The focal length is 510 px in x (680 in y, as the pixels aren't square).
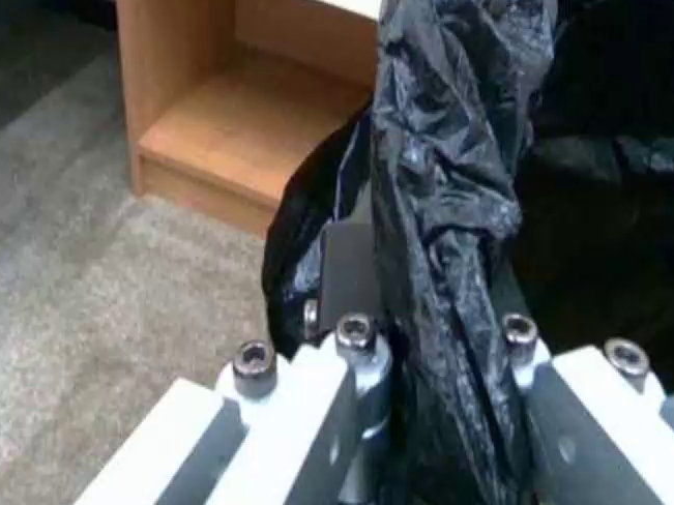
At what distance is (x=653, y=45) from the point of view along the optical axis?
5.66 inches

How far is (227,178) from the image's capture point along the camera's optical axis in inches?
26.16

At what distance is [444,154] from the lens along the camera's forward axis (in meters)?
0.10

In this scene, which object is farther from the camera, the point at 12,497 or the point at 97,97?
the point at 97,97

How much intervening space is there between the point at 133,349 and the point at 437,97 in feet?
1.76

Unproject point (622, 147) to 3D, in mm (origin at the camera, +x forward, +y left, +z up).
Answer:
(167, -97, 27)

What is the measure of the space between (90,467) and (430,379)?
1.607 ft

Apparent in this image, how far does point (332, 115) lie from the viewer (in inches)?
31.01

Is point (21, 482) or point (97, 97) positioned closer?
point (21, 482)

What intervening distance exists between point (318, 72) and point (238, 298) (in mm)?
367

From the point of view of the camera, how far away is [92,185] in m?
0.71

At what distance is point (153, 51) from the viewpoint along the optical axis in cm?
65.4

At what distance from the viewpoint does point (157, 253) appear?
0.66 m

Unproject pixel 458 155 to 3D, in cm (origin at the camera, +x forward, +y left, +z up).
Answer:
(10.0, -2.4, 1.5)

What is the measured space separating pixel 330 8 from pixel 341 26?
0.089 feet

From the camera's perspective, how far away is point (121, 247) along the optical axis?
656 millimetres

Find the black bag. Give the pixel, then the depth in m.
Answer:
[450, 184], 0.100 m

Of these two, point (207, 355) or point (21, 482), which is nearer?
point (21, 482)
